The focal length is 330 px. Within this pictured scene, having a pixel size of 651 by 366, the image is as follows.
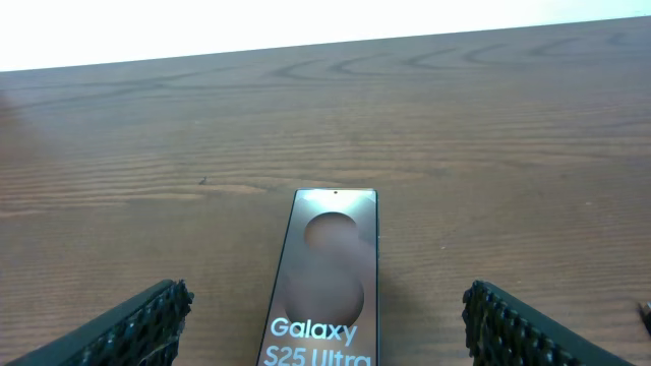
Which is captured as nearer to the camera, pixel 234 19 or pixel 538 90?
pixel 538 90

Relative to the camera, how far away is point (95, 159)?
376mm

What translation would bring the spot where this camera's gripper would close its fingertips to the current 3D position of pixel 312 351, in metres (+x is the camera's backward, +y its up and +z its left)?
(-0.111, -0.072, 0.009)

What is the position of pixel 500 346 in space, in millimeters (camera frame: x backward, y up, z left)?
(-83, -41, -44)

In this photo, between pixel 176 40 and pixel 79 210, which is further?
pixel 176 40

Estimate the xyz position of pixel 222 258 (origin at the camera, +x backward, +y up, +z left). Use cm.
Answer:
(-27.0, -6.2, 8.7)

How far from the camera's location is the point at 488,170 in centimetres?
32.7

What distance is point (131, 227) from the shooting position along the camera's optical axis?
300 millimetres

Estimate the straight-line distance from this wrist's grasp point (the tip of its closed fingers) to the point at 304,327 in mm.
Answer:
138

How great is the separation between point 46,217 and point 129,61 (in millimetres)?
360

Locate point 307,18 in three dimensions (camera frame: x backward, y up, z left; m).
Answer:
(-0.544, 0.272, 0.034)

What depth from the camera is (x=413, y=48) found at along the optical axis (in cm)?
53.8

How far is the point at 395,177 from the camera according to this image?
0.326 metres

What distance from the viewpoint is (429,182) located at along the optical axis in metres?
0.319

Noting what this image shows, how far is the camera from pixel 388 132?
0.379 metres

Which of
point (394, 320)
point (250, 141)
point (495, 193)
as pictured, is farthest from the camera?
point (250, 141)

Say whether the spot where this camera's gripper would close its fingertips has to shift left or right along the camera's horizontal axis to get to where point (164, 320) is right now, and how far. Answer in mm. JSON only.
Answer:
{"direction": "left", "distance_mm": 43}

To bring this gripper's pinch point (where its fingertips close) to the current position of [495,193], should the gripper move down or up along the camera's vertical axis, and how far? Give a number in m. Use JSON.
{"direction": "up", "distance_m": 0.024}

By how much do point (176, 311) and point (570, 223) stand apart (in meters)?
0.307

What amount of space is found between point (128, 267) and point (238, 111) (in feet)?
0.773

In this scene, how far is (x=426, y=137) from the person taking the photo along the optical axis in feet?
1.210

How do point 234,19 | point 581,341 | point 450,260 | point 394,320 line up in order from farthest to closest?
1. point 234,19
2. point 450,260
3. point 394,320
4. point 581,341

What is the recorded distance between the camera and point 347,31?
0.564m

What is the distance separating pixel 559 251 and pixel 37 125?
61.2cm

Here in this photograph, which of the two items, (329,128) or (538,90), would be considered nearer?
(329,128)

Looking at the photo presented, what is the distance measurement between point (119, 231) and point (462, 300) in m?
0.294

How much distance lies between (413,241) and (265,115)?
24.9cm
